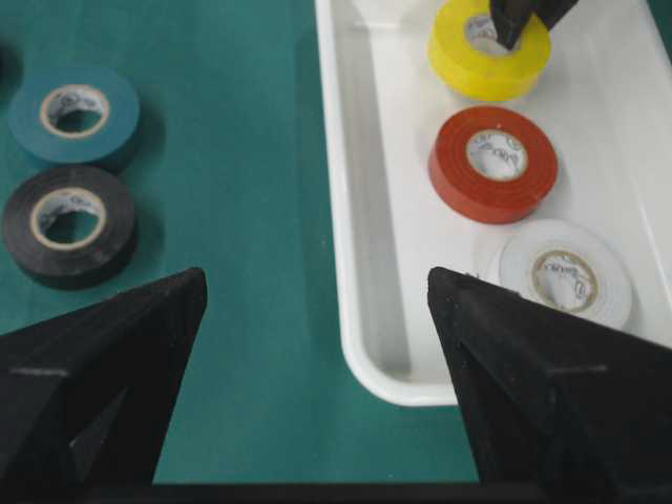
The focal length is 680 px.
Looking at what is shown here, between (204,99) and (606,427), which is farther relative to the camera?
(204,99)

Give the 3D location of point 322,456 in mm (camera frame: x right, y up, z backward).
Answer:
(-4, -92, -324)

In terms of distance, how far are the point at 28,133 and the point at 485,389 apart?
318 mm

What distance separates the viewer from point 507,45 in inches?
15.36

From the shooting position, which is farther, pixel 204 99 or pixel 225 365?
pixel 204 99

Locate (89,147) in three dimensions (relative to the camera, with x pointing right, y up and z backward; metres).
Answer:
(-0.130, 0.062, -0.365)

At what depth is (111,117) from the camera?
0.376m

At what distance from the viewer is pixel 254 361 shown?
1.117 feet

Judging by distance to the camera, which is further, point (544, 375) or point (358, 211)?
point (358, 211)

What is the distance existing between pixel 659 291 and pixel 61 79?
0.360m

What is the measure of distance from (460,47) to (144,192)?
0.196 meters

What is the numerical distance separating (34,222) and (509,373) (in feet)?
0.976

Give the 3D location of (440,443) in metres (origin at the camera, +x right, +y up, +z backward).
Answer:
(0.053, -0.089, -0.334)

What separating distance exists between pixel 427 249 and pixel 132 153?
17.4cm

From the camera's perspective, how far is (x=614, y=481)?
78 millimetres

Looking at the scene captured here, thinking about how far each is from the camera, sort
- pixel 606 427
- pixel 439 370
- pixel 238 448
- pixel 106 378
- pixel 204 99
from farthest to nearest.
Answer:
pixel 204 99 → pixel 439 370 → pixel 238 448 → pixel 106 378 → pixel 606 427

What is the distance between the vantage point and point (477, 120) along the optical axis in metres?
0.402

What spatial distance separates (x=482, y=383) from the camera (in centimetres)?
12.8

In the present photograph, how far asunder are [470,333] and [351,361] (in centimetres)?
18.8

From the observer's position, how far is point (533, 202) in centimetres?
38.2

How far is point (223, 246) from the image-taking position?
36.7 centimetres

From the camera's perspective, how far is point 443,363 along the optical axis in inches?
13.87

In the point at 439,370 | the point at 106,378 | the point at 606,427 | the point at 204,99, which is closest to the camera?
the point at 606,427
